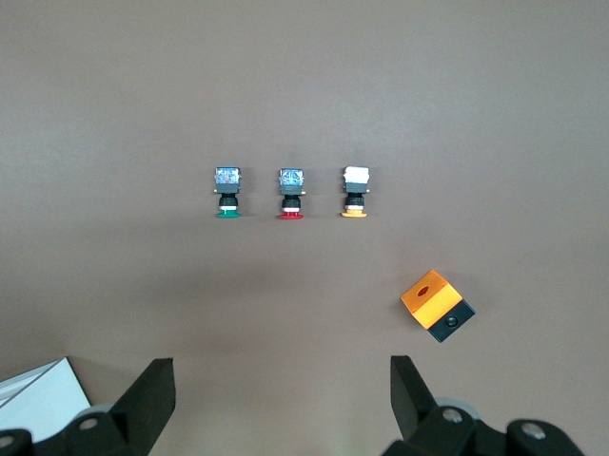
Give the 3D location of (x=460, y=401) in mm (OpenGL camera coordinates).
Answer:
(273, -307, -652)

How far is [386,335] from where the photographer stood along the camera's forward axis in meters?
0.630

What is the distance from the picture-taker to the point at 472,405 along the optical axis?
653 mm

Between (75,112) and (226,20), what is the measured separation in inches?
10.82

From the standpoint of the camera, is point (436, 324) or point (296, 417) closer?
point (436, 324)

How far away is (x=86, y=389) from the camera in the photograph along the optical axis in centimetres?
65.1

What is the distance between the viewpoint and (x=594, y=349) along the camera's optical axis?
630 millimetres

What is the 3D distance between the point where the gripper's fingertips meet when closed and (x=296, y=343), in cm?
49.0

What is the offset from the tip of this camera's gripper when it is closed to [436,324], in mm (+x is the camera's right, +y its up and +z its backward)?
(204, -82, -383)

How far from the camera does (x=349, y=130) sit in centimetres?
57.0

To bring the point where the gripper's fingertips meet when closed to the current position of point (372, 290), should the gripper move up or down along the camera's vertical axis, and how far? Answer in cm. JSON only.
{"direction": "down", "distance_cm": 4.2}

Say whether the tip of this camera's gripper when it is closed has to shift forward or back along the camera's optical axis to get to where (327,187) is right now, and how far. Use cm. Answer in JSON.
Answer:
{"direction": "forward", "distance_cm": 42.3}

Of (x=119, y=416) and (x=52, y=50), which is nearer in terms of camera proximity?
(x=119, y=416)

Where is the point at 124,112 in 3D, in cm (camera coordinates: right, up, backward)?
(-28.4, 18.2, -56.8)

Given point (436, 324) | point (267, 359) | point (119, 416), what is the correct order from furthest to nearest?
point (267, 359)
point (436, 324)
point (119, 416)

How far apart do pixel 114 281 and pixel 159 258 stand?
0.088 m

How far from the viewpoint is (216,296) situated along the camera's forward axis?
24.38 inches

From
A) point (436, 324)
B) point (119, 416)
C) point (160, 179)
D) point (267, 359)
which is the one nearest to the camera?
point (119, 416)

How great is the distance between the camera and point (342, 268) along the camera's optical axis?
61.0cm

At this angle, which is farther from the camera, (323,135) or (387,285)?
(387,285)

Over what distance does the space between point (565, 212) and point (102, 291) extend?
0.776 m

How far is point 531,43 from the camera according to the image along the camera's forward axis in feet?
1.784

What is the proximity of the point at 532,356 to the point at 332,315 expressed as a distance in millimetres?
357

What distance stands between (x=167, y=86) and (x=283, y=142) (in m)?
0.194

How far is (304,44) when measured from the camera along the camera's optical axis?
0.547 m

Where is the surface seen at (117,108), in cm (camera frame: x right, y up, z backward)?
(-29.4, 18.8, -56.7)

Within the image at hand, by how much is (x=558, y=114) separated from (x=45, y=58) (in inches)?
31.07
